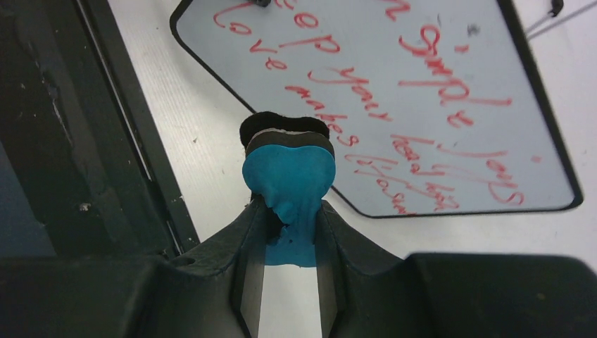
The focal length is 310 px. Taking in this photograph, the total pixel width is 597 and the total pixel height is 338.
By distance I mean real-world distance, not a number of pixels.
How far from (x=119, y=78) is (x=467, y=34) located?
1.188 feet

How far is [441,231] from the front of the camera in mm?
407

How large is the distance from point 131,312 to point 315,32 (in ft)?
0.656

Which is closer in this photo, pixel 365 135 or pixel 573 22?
pixel 365 135

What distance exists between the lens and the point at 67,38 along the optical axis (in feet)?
1.148

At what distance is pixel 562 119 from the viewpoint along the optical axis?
0.414 metres

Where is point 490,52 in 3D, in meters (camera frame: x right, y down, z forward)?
(0.108, -0.065, 0.168)

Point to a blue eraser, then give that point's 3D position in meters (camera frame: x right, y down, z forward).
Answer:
(288, 169), at (-0.003, 0.000, 0.117)

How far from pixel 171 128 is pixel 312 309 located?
0.949 feet

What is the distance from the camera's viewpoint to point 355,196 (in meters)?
0.356

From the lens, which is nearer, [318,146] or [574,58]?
[318,146]

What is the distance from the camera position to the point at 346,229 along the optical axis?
10.2cm

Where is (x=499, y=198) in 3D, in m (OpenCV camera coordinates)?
(0.178, 0.026, 0.266)

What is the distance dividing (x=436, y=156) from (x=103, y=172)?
0.364 meters

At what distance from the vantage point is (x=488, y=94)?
18.8cm

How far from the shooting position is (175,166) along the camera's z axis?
37.1 cm

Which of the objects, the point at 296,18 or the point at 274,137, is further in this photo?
the point at 296,18

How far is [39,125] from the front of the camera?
352 mm
